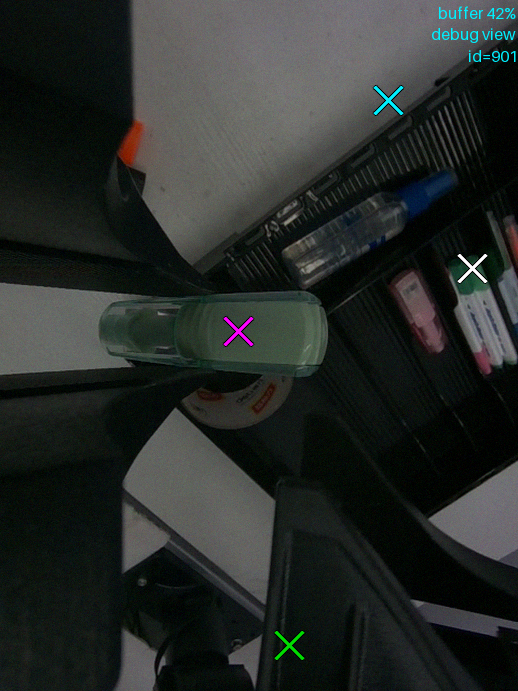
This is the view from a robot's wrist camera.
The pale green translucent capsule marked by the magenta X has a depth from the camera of 0.132 m.
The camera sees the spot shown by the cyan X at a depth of 0.284 m.
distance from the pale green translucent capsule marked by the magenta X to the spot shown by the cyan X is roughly 0.244 m
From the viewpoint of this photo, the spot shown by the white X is 0.339 m away.
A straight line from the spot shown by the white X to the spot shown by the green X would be 0.319 m long.
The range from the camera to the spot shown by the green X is 0.109 m.
